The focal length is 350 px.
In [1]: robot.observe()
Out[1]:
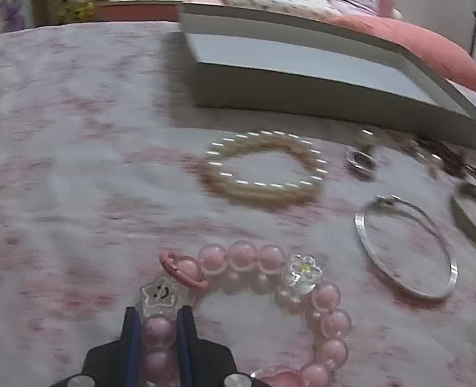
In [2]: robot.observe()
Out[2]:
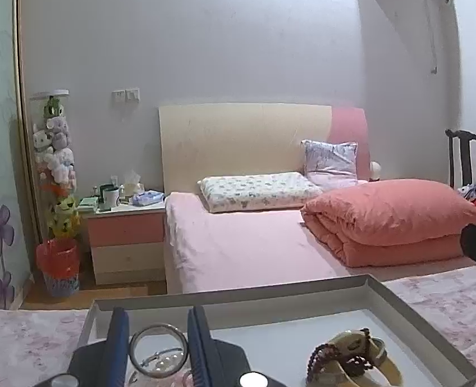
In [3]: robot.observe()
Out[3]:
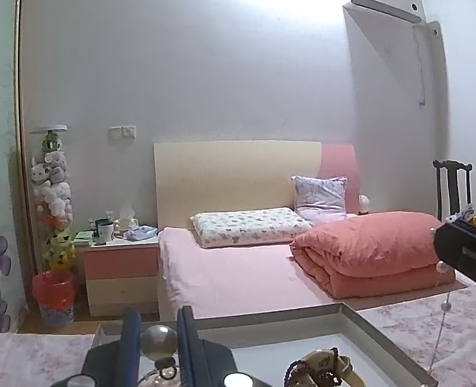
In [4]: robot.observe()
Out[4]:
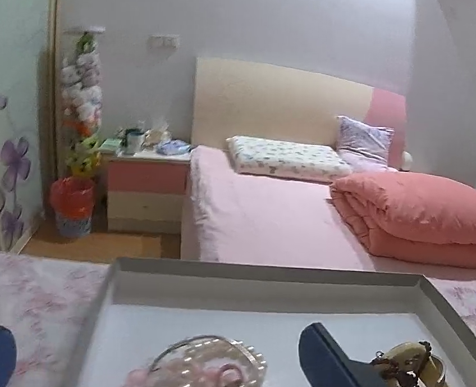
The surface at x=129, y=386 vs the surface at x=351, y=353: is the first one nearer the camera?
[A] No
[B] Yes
B
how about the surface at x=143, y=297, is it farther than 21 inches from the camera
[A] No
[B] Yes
A
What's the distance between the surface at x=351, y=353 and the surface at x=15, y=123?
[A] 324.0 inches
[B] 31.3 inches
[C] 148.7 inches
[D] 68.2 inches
D
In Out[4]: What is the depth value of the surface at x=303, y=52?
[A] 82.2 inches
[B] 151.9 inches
A
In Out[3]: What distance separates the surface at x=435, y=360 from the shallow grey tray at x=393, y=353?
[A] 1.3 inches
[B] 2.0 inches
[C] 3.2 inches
C
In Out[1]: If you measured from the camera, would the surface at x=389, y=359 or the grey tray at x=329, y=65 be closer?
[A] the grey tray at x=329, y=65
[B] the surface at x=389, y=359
B
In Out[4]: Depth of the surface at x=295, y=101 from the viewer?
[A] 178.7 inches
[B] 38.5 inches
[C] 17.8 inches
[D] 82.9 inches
D
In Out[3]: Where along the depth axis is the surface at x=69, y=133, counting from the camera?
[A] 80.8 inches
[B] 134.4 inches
A
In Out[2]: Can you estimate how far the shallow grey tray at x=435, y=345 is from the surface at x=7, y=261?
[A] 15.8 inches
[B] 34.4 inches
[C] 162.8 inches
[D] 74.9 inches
D
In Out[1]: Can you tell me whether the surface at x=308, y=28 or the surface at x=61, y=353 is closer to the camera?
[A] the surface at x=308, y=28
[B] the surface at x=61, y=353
B
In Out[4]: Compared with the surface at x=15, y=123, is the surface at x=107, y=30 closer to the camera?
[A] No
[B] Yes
A
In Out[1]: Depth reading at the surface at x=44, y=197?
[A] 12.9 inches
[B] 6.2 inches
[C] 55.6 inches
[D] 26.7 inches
B
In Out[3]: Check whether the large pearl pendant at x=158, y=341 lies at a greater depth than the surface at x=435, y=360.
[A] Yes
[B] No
B
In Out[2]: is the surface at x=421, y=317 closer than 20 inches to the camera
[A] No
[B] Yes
B
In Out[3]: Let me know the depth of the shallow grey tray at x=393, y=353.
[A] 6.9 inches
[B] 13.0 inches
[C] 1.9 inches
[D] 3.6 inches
B
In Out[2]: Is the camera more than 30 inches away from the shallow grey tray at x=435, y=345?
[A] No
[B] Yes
A
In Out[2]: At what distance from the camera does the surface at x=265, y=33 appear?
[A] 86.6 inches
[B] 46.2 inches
A
